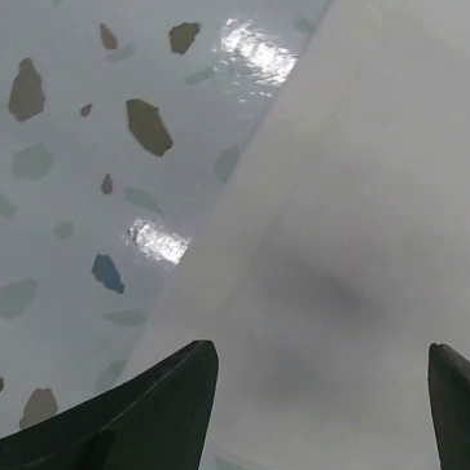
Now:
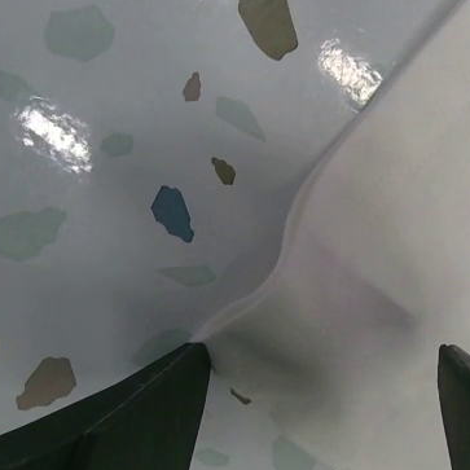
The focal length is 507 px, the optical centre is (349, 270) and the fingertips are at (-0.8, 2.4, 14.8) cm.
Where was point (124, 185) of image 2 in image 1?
[72, 257]
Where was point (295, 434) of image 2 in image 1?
[233, 447]
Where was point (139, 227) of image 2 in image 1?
[86, 285]
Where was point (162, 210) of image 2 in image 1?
[99, 272]
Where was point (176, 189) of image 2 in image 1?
[107, 255]
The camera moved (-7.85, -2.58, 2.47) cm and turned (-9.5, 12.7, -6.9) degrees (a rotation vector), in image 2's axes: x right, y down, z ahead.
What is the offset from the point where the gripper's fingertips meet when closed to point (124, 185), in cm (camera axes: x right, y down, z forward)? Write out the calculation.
In image 1: (72, 257)
Lens distortion: small
Without the rotation = (72, 257) rotated by (9.5, -12.7, 6.9) degrees = (-97, 114)
Disparity in x = -97 - 124 = -221 px
Pixels from centre = -97 - 349 = -446 px
Depth = (focal length × move right - pixels from centre × move ahead) / disparity = (507 × (-7.85) - (-446) × 2.47) / (-221) = (-3979.95 - (-1101.62)) / (-221) = -2878.33 / (-221) = 13.0 cm
Right of the camera = (x - centre x) × depth / focal length = (124 - 349) × 13.0 / 507 = -5.8 cm
Down from the camera = (y - centre y) × depth / focal length = (185 - 270) × 13.0 / 507 = -2.2 cm
From the fingertips = (right, down, depth) - fingertips = (-5.8, -2.2, 13.0) - (-0.8, 2.4, 14.8) = (-5.0, -4.6, -1.8) cm
Would closing now pinch that exact spot? no
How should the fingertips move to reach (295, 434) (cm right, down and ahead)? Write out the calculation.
In image 1: (233, 447)
Lens distortion: small
Without the rotation = (233, 447) rotated by (9.5, -12.7, 6.9) degrees = (97, 345)
Disparity in x = 97 - 295 = -198 px
Pixels from centre = 97 - 349 = -252 px
Depth = (focal length × move right - pixels from centre × move ahead) / disparity = (507 × (-7.85) - (-252) × 2.47) / (-198) = (-3979.95 - (-622.44)) / (-198) = -3357.51 / (-198) = 17.0 cm
Right of the camera = (x - centre x) × depth / focal length = (295 - 349) × 17.0 / 507 = -1.8 cm
Down from the camera = (y - centre y) × depth / focal length = (434 - 270) × 17.0 / 507 = 5.5 cm
From the fingertips = (right, down, depth) - fingertips = (-1.8, 5.5, 17.0) - (-0.8, 2.4, 14.8) = (-1.0, 3.1, 2.2) cm
Would closing now pinch that exact spot? no
